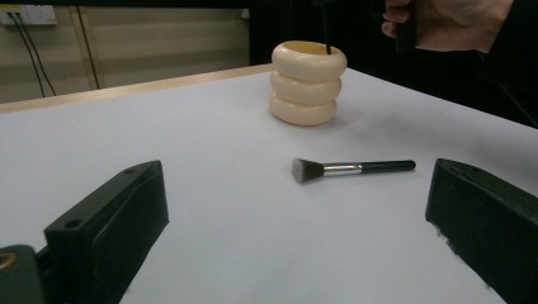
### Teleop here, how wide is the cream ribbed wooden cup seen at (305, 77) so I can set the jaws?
0.094 m

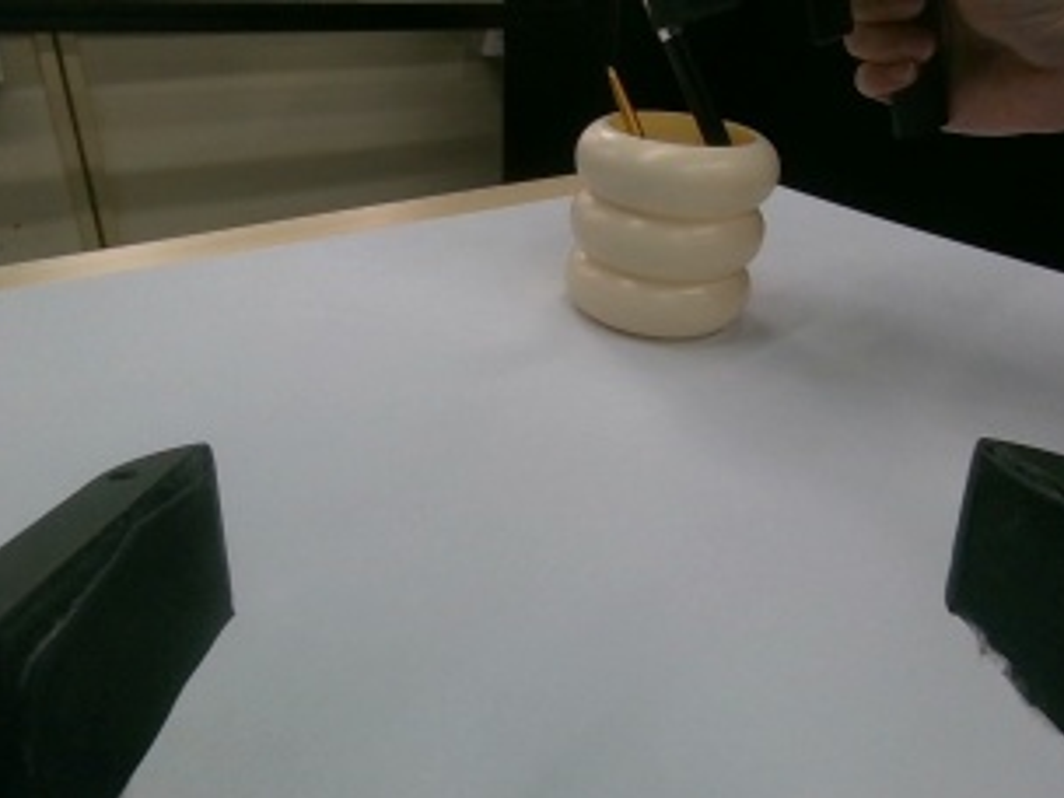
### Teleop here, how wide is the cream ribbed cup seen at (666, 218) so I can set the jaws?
0.096 m

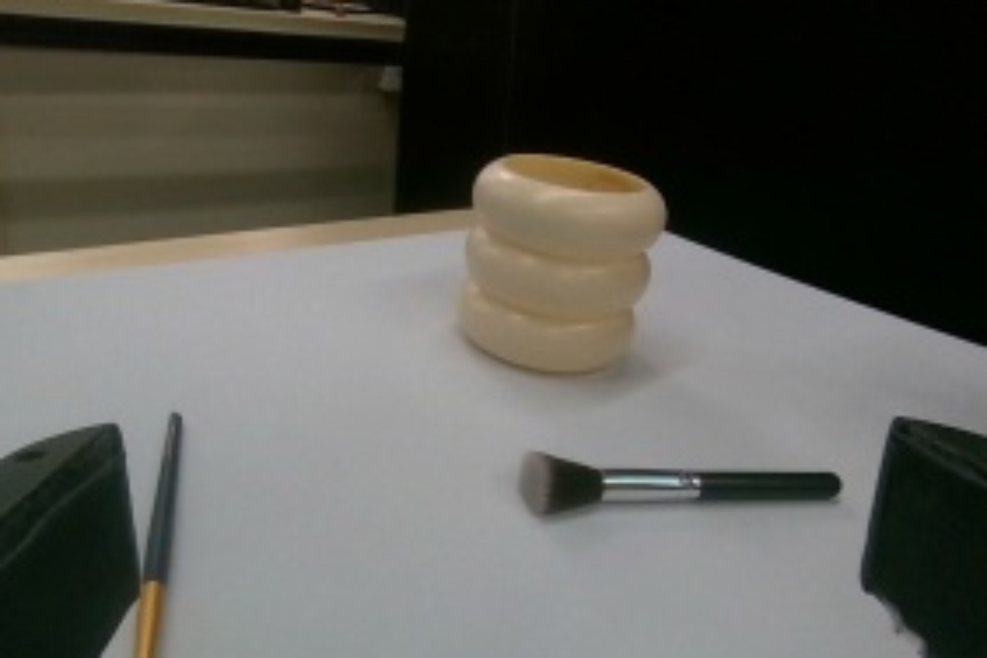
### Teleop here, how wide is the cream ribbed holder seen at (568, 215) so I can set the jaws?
0.095 m

